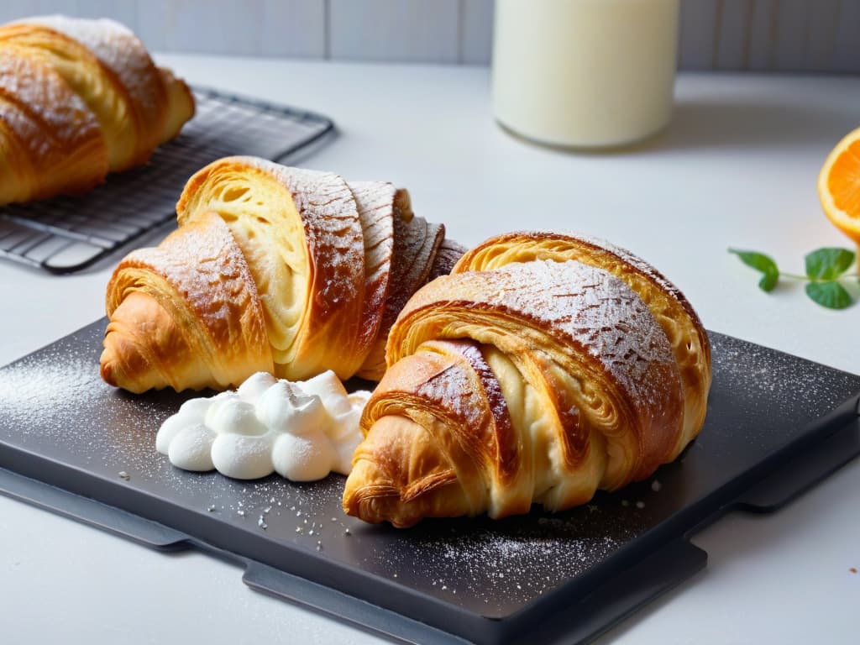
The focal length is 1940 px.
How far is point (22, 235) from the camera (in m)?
0.810
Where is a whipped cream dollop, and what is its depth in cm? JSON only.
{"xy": [267, 429], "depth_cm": 61.5}
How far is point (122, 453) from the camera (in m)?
0.621
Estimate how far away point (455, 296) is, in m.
0.597
